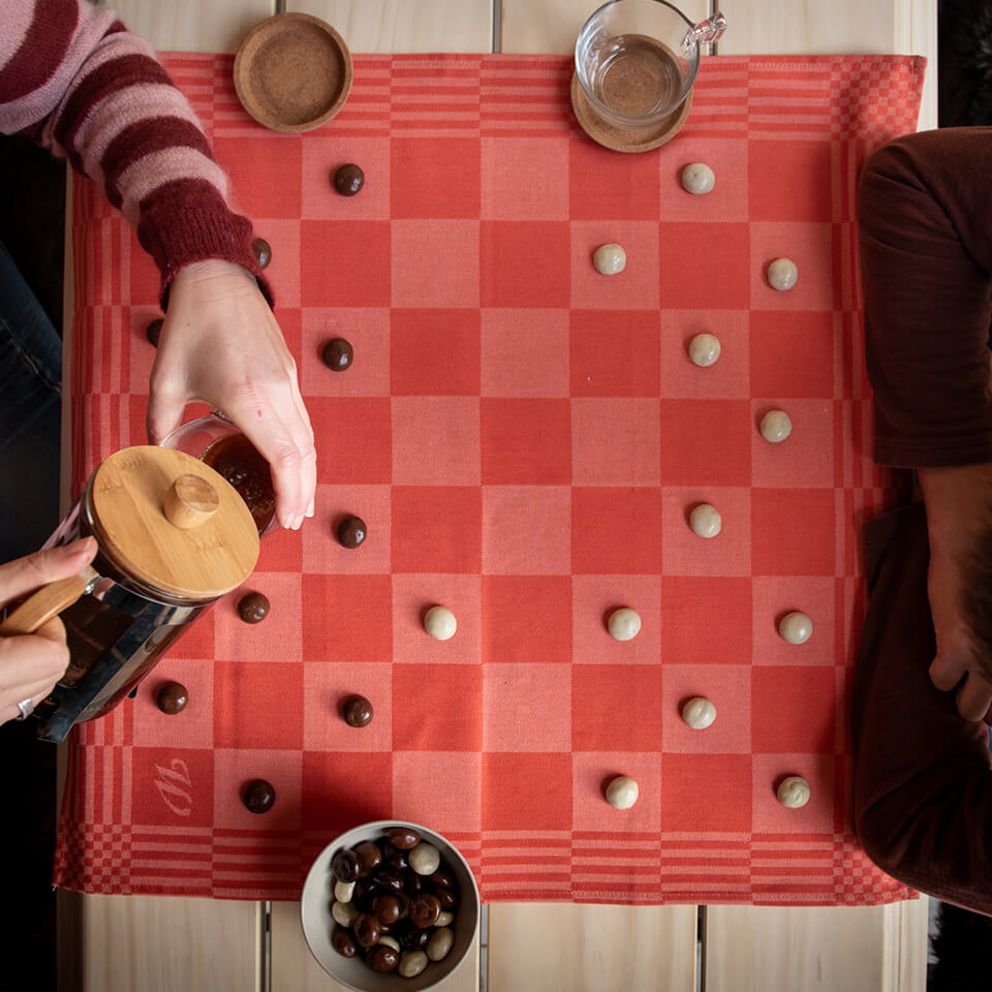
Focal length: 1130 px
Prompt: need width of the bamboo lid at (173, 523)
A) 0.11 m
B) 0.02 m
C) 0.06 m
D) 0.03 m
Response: A

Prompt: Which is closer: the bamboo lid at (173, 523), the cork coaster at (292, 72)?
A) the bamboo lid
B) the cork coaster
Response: A

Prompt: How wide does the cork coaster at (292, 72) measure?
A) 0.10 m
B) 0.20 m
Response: A

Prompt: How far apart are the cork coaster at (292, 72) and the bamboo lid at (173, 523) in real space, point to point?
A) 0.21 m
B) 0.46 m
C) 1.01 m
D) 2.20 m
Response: B

